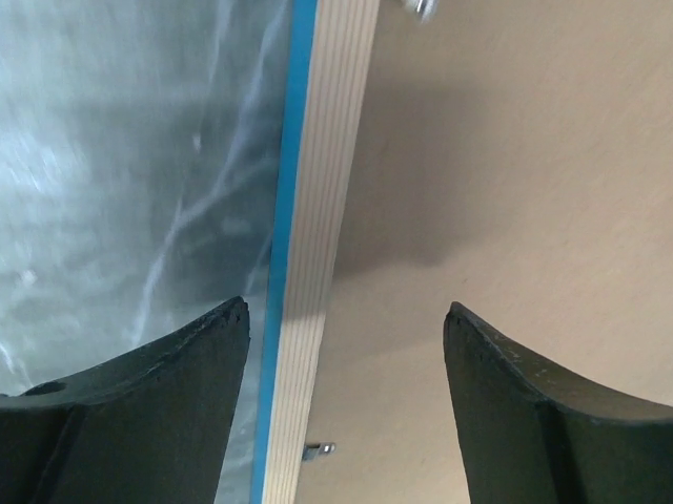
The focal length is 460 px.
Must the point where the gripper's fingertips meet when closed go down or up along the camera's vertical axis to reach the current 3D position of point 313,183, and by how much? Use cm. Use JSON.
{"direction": "up", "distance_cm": 3.9}

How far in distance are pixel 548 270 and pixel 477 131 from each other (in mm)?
81

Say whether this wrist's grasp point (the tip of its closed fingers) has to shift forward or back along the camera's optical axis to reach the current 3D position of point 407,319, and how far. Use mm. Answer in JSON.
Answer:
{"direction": "forward", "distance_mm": 35}

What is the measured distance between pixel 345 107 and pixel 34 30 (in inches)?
2.93

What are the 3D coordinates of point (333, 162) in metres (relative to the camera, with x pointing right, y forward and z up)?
(-0.001, 0.138, 0.027)

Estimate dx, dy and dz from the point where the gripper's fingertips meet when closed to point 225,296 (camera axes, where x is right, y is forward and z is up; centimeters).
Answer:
(-4.1, 0.9, 0.3)

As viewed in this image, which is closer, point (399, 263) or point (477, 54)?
point (477, 54)

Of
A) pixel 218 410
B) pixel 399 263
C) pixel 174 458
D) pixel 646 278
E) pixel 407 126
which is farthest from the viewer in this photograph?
pixel 646 278

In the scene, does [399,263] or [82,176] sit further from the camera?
[399,263]

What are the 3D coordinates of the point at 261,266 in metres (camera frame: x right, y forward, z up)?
(-0.025, 0.156, -0.005)

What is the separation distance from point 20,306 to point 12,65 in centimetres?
6.9

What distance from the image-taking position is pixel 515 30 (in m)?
0.132

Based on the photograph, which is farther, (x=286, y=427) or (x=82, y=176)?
(x=286, y=427)

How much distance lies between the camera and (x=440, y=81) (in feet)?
0.440

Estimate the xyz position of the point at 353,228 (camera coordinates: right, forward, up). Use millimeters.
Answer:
(6, 154, 8)

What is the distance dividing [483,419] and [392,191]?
79 mm

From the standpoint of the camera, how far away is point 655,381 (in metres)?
0.288

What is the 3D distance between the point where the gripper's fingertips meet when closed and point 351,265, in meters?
0.019

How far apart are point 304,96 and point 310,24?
0.018 m

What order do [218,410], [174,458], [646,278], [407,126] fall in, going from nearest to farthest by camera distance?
[174,458] → [218,410] → [407,126] → [646,278]

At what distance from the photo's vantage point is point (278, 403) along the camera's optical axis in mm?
188

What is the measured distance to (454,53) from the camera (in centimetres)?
13.1

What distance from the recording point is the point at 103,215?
0.131m

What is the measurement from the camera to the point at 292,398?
190mm

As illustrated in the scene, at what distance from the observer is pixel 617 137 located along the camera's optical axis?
16.5cm

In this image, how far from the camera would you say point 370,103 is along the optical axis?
13.2 cm
